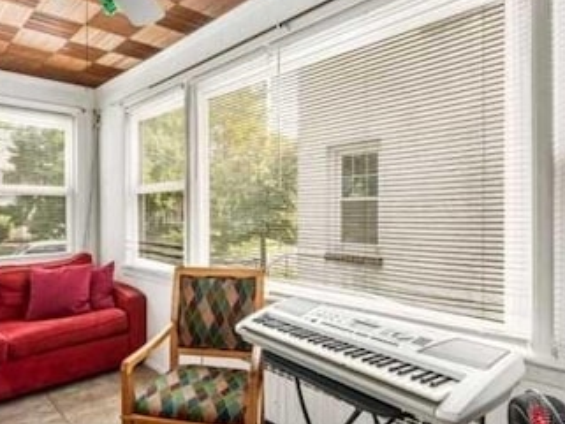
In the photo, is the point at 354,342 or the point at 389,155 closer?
the point at 354,342

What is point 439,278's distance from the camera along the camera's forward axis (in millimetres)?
1878

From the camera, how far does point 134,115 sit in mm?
3698

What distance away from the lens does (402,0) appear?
6.36 feet

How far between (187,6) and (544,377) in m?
2.60

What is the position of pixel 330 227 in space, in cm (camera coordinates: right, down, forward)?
(23, 8, 227)

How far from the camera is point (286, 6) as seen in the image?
2.39m

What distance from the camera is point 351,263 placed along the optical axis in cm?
218

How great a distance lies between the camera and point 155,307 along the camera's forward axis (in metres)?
3.39

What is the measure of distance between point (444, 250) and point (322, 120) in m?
0.89

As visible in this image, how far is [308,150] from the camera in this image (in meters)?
2.33

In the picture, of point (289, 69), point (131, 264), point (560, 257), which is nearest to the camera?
point (560, 257)

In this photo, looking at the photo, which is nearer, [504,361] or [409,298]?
[504,361]

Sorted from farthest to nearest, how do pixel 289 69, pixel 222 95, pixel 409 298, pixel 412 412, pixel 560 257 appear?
pixel 222 95 > pixel 289 69 > pixel 409 298 > pixel 560 257 > pixel 412 412

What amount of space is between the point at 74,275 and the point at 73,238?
901 mm

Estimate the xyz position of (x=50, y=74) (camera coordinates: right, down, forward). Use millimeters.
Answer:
(-2191, -1286, 3638)

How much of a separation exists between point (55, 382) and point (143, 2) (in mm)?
2651

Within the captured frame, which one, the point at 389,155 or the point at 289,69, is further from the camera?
the point at 289,69

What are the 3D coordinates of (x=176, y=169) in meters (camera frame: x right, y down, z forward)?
(-0.89, -0.35, 3.32)

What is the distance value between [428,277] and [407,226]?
24 cm

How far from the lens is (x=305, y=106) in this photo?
2335 mm

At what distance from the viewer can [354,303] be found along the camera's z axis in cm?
212

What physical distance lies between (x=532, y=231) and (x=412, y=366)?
0.66 meters
